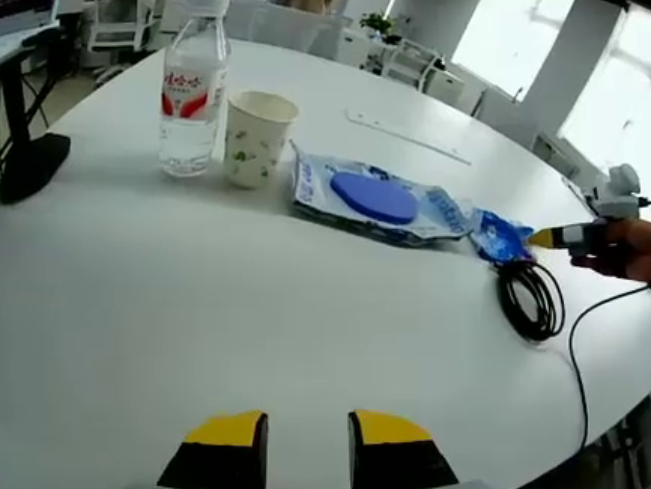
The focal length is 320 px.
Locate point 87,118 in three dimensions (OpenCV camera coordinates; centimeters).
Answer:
(-31.3, -18.1, 31.5)

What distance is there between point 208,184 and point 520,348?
35.3 centimetres

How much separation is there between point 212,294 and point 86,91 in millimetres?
2925

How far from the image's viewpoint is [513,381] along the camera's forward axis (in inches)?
9.28

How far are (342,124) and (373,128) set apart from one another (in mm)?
73

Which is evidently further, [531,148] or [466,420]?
[531,148]

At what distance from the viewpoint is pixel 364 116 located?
57.9 cm

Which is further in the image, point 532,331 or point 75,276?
point 532,331

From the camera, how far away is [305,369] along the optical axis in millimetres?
189

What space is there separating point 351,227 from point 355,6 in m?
5.577

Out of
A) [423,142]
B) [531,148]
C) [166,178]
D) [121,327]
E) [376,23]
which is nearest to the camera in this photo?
[121,327]

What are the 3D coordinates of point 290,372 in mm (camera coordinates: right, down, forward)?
(-21, 78, 184)

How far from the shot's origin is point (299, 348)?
0.198 metres

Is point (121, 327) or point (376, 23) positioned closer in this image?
point (121, 327)

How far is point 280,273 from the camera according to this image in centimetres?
23.8

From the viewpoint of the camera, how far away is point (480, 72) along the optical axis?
130.40 inches

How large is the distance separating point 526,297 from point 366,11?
5594mm

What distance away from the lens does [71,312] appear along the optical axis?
15.4 cm

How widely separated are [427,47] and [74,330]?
544.7 centimetres

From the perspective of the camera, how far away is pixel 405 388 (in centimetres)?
20.0

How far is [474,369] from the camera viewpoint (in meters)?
0.232

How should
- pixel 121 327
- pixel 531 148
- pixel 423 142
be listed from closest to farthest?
1. pixel 121 327
2. pixel 423 142
3. pixel 531 148

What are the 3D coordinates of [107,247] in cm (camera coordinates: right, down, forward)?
(-16.3, -0.1, 19.9)
